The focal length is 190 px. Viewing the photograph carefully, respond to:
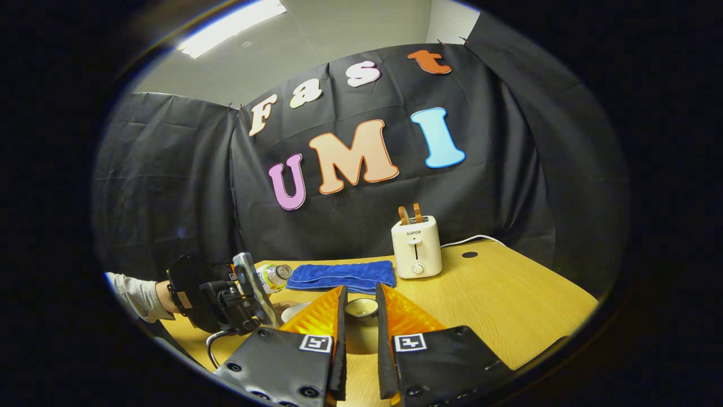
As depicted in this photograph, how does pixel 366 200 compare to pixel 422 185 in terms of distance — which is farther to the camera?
pixel 366 200

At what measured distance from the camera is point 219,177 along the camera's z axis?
1.003 m

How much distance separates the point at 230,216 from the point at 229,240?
0.199 meters

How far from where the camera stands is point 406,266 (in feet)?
1.475

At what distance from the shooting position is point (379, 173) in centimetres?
77.5

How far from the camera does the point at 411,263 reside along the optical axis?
17.39 inches

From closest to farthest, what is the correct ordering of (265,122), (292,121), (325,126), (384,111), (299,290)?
(299,290) → (384,111) → (325,126) → (292,121) → (265,122)

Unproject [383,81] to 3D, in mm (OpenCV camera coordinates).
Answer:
(113, -814, 760)

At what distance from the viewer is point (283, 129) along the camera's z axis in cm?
97.0

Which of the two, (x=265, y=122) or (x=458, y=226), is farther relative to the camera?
(x=265, y=122)

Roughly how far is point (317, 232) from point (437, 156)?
0.701 m

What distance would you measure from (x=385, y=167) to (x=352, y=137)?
246mm

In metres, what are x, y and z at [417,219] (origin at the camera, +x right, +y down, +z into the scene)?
(0.164, 0.033, 0.520)

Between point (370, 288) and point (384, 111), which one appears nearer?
point (370, 288)

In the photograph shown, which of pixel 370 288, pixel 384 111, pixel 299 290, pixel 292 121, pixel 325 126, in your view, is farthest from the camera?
pixel 292 121

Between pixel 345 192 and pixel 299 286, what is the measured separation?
1.695 feet

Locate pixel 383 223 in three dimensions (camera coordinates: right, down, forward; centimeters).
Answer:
(9.3, 7.2, 79.3)

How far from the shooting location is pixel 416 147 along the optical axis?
0.712 meters

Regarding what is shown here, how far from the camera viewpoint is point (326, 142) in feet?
2.763

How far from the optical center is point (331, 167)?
0.839 meters

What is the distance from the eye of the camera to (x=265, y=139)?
40.25 inches

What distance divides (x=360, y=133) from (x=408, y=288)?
2.487 ft

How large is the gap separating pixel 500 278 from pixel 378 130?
804 mm
